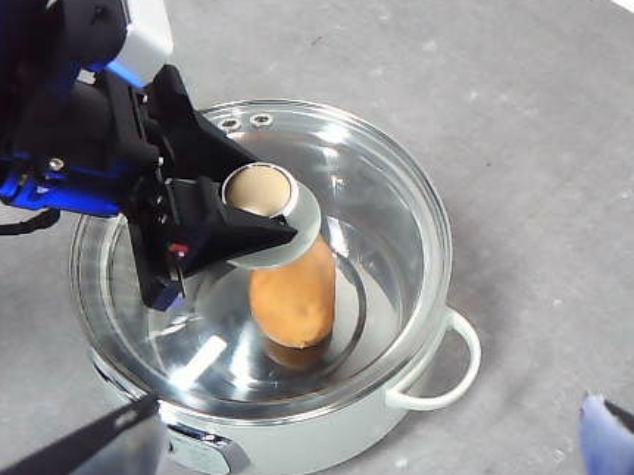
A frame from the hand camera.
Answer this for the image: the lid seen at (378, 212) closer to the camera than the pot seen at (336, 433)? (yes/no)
no

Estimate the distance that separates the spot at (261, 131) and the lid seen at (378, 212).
0.102 m

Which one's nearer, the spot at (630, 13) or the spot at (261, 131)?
The spot at (261, 131), by the look of it.

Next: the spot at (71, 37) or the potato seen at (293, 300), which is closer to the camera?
The spot at (71, 37).

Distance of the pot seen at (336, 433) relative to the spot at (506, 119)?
My estimate is 0.396 m.

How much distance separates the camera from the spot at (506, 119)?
I'd say 0.661 m.

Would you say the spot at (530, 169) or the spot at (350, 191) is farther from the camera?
The spot at (530, 169).

